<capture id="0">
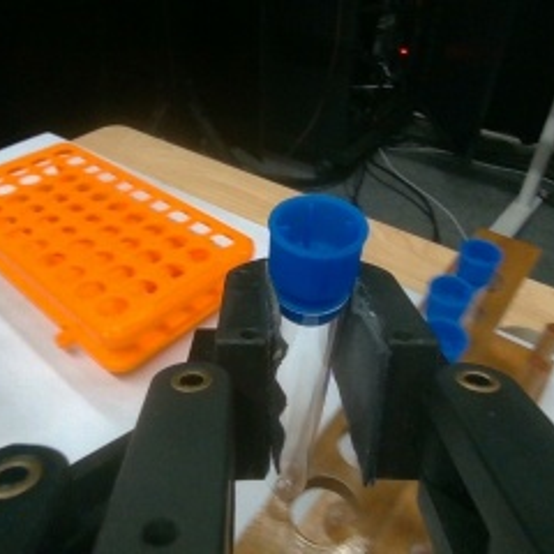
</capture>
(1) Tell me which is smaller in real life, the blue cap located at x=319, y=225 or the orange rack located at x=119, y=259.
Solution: The blue cap
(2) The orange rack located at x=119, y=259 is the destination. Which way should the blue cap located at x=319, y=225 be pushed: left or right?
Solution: Left
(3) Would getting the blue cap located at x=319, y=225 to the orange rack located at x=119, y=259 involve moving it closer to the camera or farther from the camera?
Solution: Farther
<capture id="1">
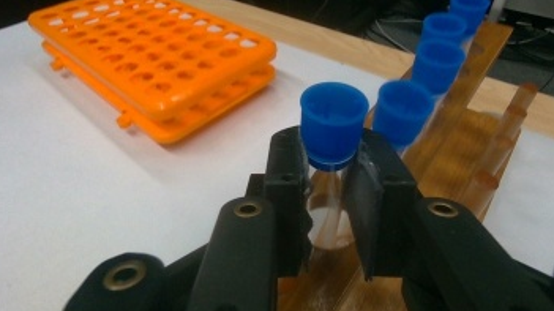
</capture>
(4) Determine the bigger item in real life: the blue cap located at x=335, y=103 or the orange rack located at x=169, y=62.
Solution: The orange rack
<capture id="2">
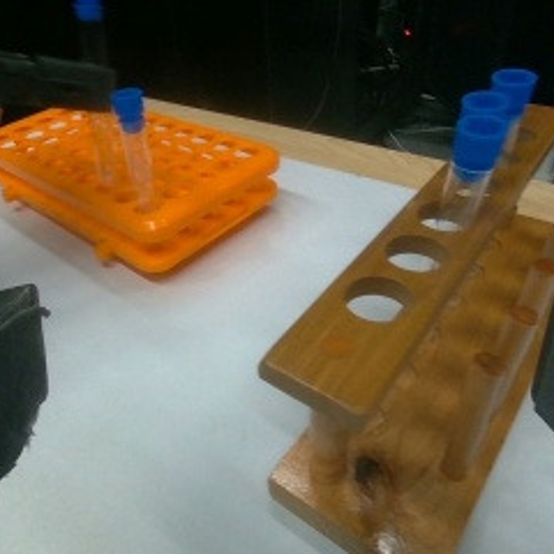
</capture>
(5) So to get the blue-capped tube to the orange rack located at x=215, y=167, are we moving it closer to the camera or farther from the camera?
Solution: Farther
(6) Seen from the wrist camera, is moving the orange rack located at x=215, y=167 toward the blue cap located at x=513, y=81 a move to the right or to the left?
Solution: Right
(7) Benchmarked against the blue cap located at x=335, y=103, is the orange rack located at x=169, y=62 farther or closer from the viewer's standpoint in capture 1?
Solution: Farther
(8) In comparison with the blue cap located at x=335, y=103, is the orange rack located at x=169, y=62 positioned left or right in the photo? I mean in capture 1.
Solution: Left
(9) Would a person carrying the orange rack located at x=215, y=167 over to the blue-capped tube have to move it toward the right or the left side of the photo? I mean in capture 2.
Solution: Right
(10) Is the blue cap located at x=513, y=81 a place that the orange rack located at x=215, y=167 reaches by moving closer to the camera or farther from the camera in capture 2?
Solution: Closer
